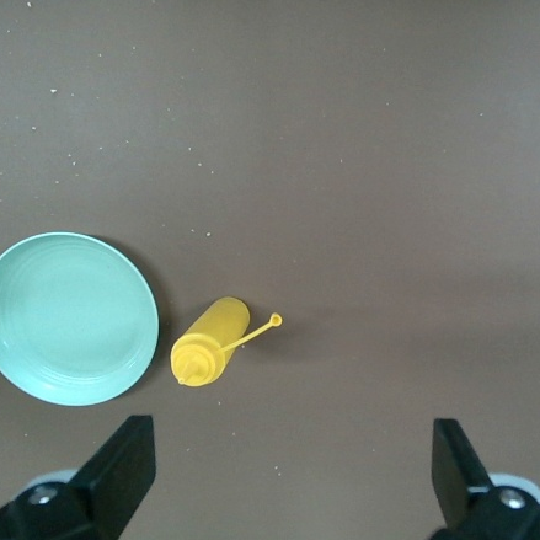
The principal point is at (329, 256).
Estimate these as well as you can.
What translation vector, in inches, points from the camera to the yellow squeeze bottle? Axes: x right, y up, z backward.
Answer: (-4.3, -3.2, -15.9)
